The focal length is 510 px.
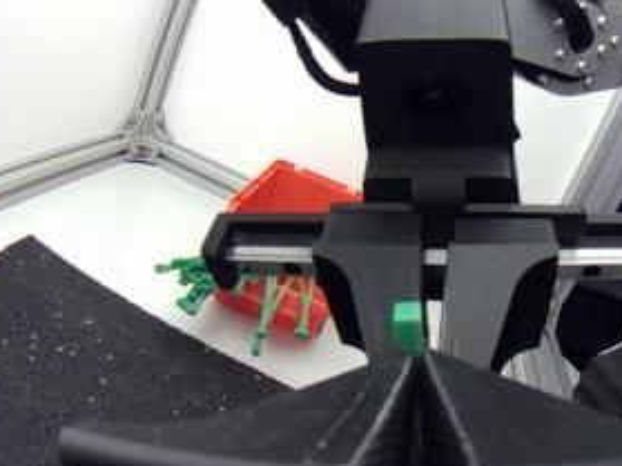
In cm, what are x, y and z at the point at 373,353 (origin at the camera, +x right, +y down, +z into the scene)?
(1.5, 3.0, 12.4)

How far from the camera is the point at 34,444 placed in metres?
0.308

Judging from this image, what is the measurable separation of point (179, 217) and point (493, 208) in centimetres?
62.4

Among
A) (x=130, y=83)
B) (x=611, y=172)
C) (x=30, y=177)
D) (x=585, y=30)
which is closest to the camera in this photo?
(x=585, y=30)

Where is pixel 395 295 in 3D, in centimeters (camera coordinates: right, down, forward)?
(2.2, 1.6, 13.1)

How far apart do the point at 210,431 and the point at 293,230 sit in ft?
0.418

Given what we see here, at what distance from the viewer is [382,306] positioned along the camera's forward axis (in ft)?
0.427

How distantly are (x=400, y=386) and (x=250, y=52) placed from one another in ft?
2.534

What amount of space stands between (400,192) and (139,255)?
50.6cm

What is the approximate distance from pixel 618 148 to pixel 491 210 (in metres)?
0.632

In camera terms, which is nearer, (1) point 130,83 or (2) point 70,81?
(2) point 70,81

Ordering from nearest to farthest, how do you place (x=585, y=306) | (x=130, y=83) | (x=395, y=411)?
1. (x=395, y=411)
2. (x=130, y=83)
3. (x=585, y=306)

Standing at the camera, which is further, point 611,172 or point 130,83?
point 130,83

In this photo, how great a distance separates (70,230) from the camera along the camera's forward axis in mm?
583

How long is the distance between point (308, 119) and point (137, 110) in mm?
305

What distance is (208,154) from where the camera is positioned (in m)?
0.853

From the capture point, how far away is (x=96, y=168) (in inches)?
29.29

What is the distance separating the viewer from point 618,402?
0.362 meters

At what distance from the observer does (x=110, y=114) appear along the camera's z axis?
779 mm

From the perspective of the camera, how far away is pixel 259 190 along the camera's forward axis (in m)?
0.607

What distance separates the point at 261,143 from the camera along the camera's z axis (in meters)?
0.818

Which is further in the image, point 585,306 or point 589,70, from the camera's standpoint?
point 585,306

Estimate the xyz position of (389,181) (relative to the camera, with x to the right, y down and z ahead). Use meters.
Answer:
(0.024, -0.016, 0.152)
